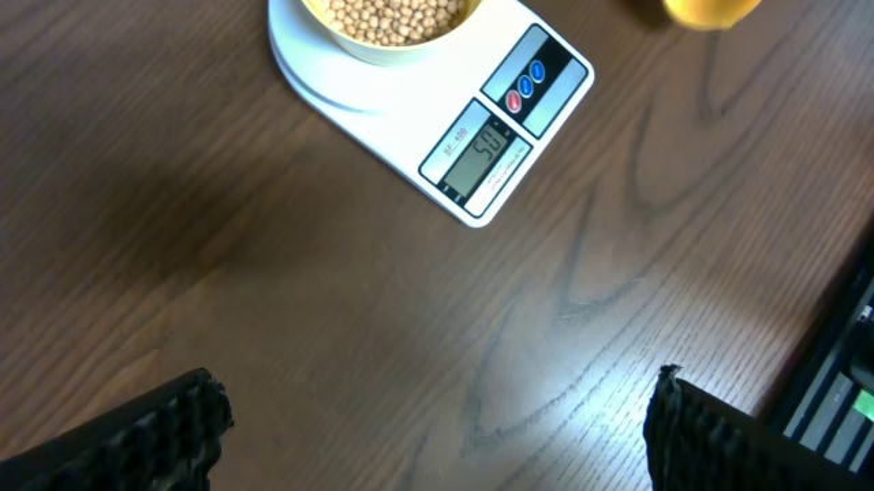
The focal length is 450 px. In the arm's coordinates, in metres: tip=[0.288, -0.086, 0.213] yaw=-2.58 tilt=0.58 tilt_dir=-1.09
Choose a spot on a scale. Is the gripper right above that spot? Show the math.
Scale: pixel (456, 115)
Where the gripper would land: (422, 331)
Gap right in the picture: about 0.020 m
Gap up in the picture: about 0.149 m
Picture right, in the arm's axes = (cos(yaw), sin(yaw)) = (cos(-2.58), sin(-2.58)) = (-0.846, -0.533)
Picture up, in the arm's axes = (-sin(yaw), cos(yaw)) = (0.533, -0.846)
Move = gap right * picture right + gap up * picture up = 0.020 * (-0.846, -0.533) + 0.149 * (0.533, -0.846) = (0.062, -0.137) m
Goal = tip + move = (0.288, -0.086) + (0.062, -0.137) = (0.350, -0.223) m
Length of the move = sqrt(0.062^2 + (-0.137)^2) = 0.150 m
Lined up (within 0.02 m)? 0.150 >= 0.02, so no
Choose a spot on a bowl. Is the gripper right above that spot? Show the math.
Bowl: pixel (380, 55)
Where the gripper would land: (422, 331)
Gap right in the picture: about -0.029 m
Gap up in the picture: about 0.165 m
Picture right, in the arm's axes = (cos(yaw), sin(yaw)) = (cos(-2.58), sin(-2.58)) = (-0.846, -0.533)
Picture up, in the arm's axes = (-sin(yaw), cos(yaw)) = (0.533, -0.846)
Move = gap right * picture right + gap up * picture up = -0.029 * (-0.846, -0.533) + 0.165 * (0.533, -0.846) = (0.112, -0.124) m
Goal = tip + move = (0.288, -0.086) + (0.112, -0.124) = (0.400, -0.210) m
Length of the move = sqrt(0.112^2 + (-0.124)^2) = 0.167 m
Lined up (within 0.02 m)? 0.167 >= 0.02, so no
